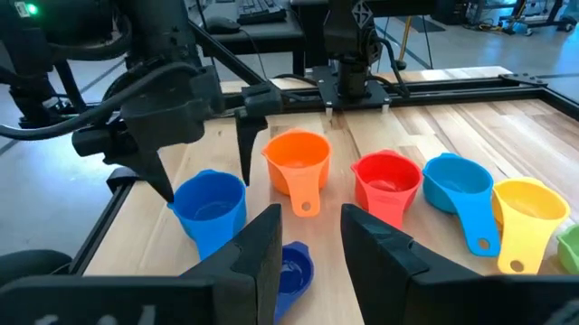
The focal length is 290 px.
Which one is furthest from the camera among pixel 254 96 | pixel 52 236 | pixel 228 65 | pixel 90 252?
pixel 52 236

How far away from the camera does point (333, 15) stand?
1.543ft

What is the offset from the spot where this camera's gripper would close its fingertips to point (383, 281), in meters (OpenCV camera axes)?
(0.012, 0.010, -0.038)

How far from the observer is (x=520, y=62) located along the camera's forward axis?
2.755 m

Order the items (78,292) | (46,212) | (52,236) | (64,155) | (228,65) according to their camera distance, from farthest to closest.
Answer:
(64,155)
(46,212)
(52,236)
(228,65)
(78,292)

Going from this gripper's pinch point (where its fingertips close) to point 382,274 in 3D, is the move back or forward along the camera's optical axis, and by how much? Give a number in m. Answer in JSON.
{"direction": "back", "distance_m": 0.037}

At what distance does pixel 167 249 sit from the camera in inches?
12.67

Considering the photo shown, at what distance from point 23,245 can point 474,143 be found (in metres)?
1.782

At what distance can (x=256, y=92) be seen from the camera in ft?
0.849

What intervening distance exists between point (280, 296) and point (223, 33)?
29.32 inches

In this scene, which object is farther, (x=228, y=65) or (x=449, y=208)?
(x=228, y=65)

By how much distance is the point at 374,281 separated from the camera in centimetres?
7.7

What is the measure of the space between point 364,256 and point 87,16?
22.5 centimetres

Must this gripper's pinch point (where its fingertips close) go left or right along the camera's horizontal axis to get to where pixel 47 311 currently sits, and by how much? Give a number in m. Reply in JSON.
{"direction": "left", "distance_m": 0.040}

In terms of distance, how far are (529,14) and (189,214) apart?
4725 millimetres

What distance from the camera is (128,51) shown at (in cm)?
22.3

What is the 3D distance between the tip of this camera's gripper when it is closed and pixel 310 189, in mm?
213

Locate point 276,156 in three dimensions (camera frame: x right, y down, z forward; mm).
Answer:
(-18, -10, 390)

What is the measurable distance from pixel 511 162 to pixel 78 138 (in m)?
0.518

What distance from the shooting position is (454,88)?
0.587 metres

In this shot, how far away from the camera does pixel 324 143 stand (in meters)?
0.378

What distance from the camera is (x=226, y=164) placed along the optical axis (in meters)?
0.442

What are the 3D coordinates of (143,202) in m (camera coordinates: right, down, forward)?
(-0.192, 0.051, 0.383)

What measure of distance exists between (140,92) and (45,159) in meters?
2.230

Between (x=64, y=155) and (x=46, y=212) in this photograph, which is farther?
(x=64, y=155)

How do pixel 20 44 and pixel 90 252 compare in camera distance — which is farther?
pixel 90 252

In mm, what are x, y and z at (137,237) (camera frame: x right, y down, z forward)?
(-175, 85, 336)
